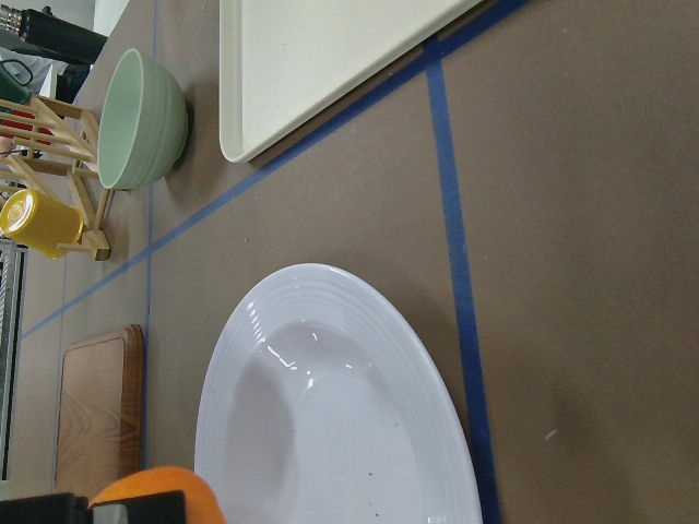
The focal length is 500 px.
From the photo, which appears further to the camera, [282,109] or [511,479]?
[282,109]

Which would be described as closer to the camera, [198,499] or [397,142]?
[198,499]

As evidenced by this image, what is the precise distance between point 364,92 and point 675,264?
0.621ft

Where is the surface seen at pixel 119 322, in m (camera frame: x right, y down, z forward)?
(-0.271, 0.074, 0.594)

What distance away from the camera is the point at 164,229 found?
0.516 m

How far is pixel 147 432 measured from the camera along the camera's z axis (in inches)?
19.39

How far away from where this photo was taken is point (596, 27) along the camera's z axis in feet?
0.625

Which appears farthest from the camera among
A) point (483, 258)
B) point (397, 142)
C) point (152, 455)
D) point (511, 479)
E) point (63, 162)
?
point (63, 162)

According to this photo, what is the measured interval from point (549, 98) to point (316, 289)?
13.5 centimetres

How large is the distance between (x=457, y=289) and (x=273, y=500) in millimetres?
175

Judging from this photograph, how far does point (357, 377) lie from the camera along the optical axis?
0.260m

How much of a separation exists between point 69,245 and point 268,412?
47.7cm

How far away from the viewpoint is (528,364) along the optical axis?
0.649 ft

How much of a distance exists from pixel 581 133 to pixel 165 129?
0.368 metres

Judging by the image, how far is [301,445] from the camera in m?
0.291

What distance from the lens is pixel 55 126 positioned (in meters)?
0.695

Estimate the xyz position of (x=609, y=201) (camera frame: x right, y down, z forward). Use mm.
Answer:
(93, -21, 181)

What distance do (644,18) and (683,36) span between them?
0.016 metres

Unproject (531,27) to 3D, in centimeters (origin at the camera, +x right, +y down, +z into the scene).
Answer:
(7.7, -9.8, 21.2)

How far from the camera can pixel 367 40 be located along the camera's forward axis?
0.290m

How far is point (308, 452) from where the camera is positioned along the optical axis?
0.285 metres

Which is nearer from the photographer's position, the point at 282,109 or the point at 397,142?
the point at 397,142

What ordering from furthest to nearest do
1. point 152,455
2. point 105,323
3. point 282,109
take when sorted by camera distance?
point 105,323 → point 152,455 → point 282,109
